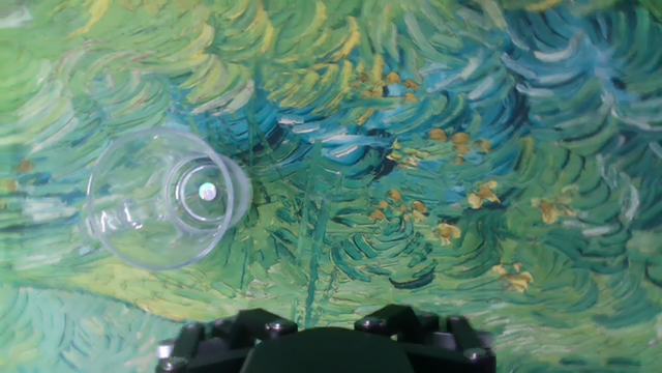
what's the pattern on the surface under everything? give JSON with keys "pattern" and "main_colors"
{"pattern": "swirling painterly brushstrokes", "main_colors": ["green", "blue", "yellow"]}
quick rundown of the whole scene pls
A clear plastic cup sits on the left side of a surface printed with swirly green, blue and yellow brushstrokes. Part of a black gripper shows at the bottom edge. The rest of the surface looks empty.
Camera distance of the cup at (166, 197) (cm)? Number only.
42.4
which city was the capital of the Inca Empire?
Cusco, in present-day Peru, was the capital of the Inca Empire.
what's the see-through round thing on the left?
It's a clear plastic cup.
